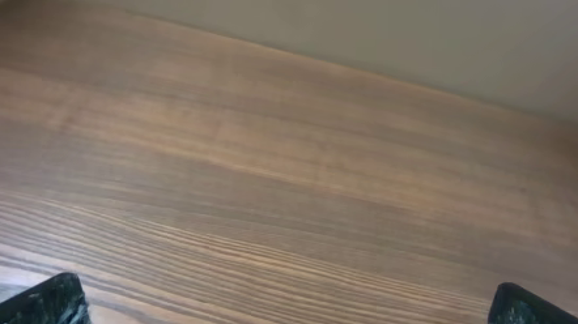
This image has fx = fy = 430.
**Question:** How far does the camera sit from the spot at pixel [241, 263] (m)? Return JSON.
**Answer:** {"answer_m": 0.500}

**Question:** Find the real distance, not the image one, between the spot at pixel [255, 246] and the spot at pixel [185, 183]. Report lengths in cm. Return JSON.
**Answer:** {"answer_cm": 13.1}

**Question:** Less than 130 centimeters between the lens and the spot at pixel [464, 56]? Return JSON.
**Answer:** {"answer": true}

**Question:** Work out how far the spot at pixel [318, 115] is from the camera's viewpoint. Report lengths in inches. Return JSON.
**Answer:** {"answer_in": 29.5}

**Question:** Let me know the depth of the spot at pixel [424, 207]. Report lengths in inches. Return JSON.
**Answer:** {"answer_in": 25.2}

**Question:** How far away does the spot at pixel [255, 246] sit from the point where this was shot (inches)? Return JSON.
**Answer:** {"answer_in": 20.5}

